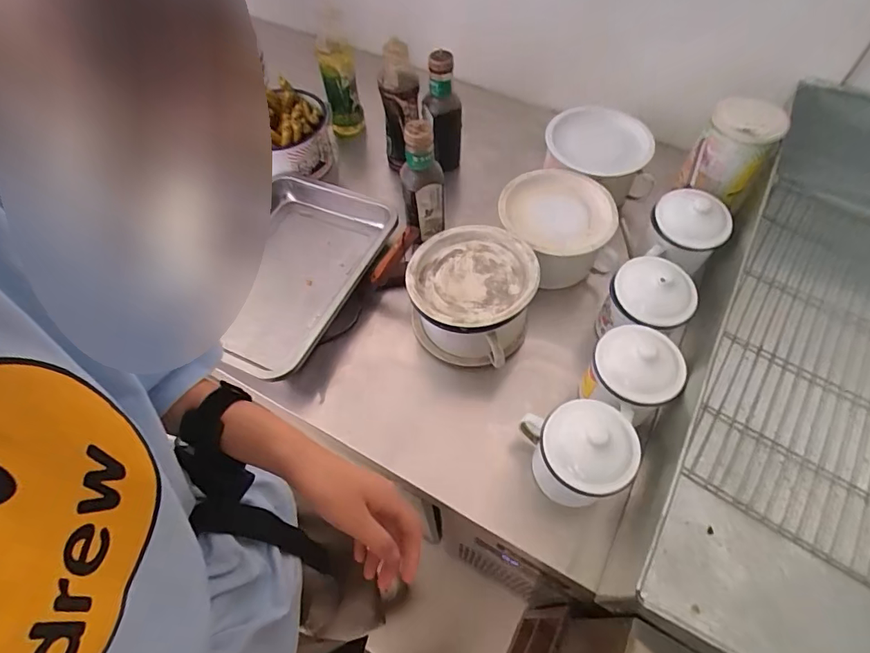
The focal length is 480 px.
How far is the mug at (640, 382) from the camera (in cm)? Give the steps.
Opposite edges: (595, 344), (682, 392)
Actual size: about 12.5 cm
Apparent size = sqrt((682 - 595)^2 + (392 - 344)^2) = 99 px
Distance from the camera = focal length * actual size / apparent size = 480 * 12.5 / 99 = 60.6 cm
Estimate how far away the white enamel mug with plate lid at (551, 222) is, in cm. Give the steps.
Opposite edges: (498, 214), (619, 214)
Actual size: about 19.2 cm
Apparent size = 619 - 498 = 121 px
Distance from the camera = focal length * actual size / apparent size = 480 * 19.2 / 121 = 76.2 cm
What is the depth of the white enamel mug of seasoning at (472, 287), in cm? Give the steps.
Opposite edges: (472, 225), (472, 367)
Actual size: about 20.3 cm
Apparent size = 367 - 225 = 142 px
Distance from the camera = focal length * actual size / apparent size = 480 * 20.3 / 142 = 68.6 cm
